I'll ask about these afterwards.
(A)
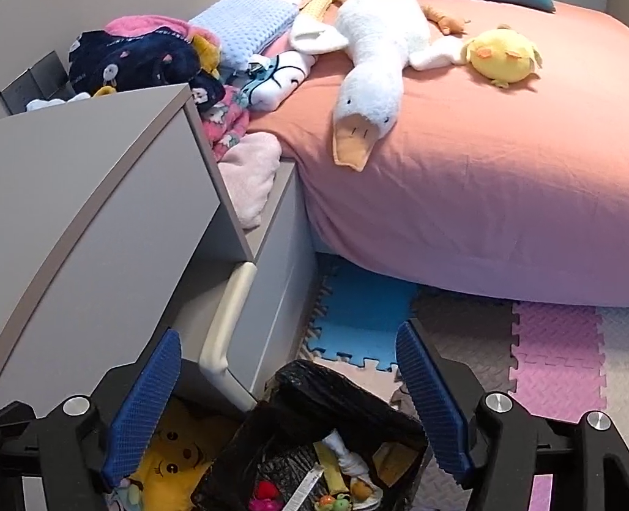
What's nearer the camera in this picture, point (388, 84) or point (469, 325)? point (388, 84)
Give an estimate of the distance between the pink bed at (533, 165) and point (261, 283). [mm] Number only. 591
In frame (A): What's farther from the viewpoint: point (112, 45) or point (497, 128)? point (497, 128)
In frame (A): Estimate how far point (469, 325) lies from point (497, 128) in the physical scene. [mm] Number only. 507
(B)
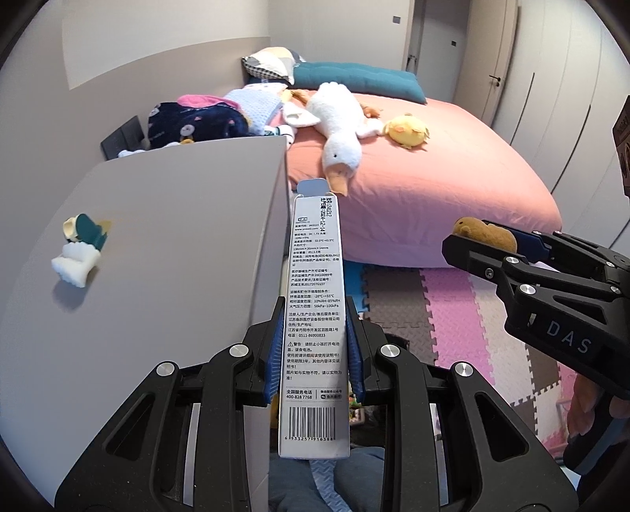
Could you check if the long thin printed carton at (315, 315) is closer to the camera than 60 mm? no
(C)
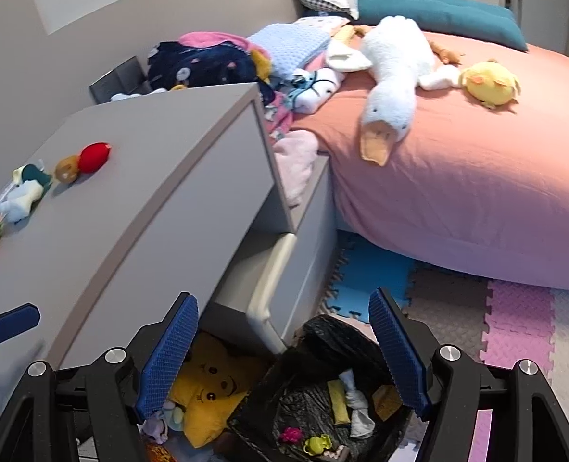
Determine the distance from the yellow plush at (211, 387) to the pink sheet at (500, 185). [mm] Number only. 930
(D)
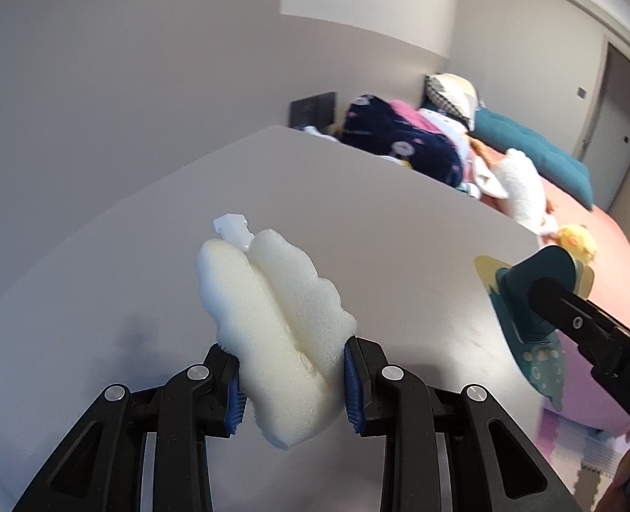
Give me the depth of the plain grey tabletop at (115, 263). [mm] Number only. 218
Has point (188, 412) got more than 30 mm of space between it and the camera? yes
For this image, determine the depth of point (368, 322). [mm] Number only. 208
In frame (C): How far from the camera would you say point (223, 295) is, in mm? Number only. 546
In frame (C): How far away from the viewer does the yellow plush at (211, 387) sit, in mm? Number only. 720
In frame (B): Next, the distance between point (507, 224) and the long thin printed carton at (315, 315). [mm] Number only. 1167
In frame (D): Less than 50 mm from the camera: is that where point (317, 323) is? no
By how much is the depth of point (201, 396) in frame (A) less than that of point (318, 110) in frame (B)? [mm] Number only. 253
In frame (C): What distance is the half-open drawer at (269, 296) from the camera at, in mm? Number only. 530
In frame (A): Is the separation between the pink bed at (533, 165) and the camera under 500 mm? no
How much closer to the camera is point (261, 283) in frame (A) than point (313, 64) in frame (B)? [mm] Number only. 897
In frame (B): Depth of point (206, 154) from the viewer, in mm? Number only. 352
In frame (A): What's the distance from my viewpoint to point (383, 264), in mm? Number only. 939
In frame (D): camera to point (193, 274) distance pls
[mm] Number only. 222
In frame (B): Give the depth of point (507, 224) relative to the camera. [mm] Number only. 856
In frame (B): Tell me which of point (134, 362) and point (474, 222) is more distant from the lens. point (134, 362)
